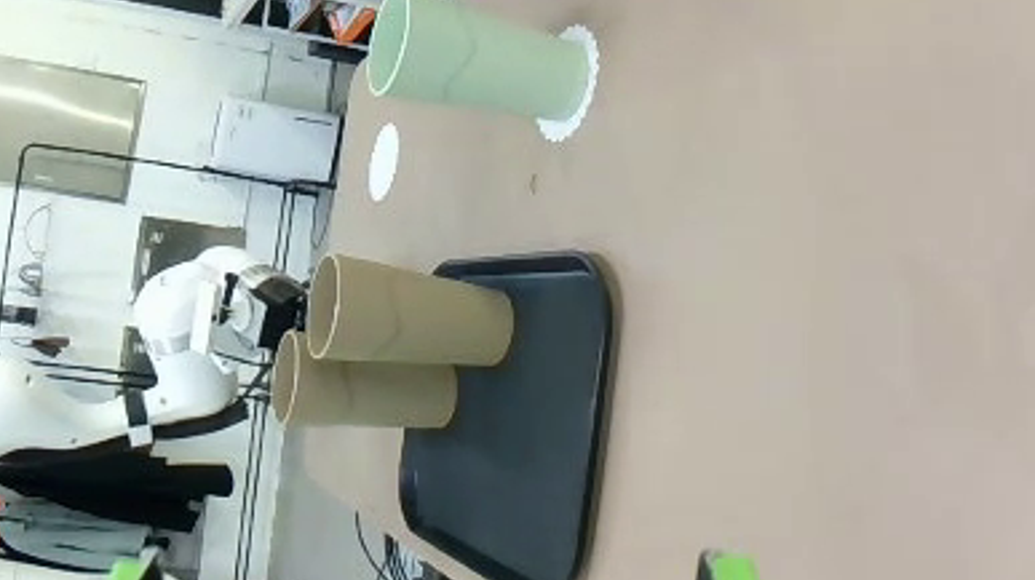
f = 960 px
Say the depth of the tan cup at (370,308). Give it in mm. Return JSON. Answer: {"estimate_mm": 740}
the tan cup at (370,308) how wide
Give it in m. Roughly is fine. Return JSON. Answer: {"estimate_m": 0.07}
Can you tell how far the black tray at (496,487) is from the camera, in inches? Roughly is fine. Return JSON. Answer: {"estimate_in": 31}
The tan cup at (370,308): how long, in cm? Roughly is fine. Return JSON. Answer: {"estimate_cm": 17}
